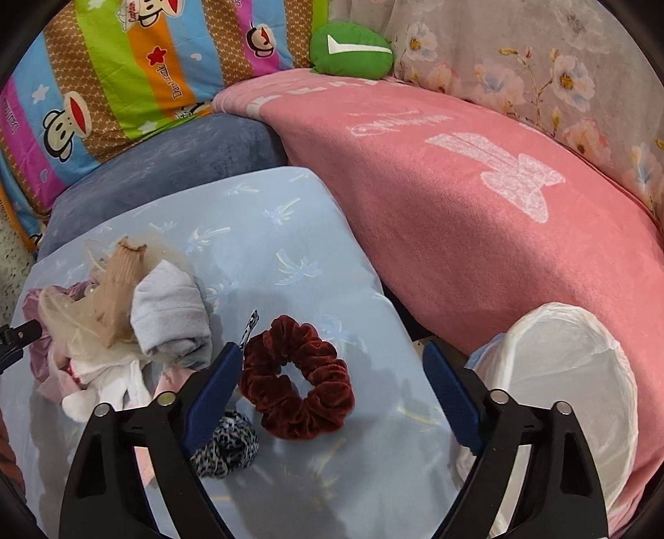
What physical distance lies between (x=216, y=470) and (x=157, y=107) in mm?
943

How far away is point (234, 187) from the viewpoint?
327 millimetres

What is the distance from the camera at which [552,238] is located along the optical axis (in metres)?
0.208

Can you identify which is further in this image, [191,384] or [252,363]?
[252,363]

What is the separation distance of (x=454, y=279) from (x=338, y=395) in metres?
0.242

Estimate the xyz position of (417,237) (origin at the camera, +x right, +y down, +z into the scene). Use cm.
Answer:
(11.6, -5.7, 34.2)

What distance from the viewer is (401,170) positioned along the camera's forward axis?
308 millimetres

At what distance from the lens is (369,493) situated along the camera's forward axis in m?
0.118

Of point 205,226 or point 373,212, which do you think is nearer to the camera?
point 205,226

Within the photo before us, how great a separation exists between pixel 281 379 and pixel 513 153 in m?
0.509

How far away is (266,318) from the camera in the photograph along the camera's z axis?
200mm

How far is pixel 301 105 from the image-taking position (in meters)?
0.461

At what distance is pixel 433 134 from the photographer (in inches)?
14.10

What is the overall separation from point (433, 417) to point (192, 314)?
17.7cm

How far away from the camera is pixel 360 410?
0.155 meters

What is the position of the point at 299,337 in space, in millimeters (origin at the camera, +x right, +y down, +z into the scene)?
(-22, 38, 163)

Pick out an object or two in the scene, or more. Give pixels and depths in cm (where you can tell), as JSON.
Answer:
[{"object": "pink blanket", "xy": [477, 199], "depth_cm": 25.1}, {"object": "dark red scrunchie", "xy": [296, 382]}, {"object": "white-lined trash bin", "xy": [581, 373]}]
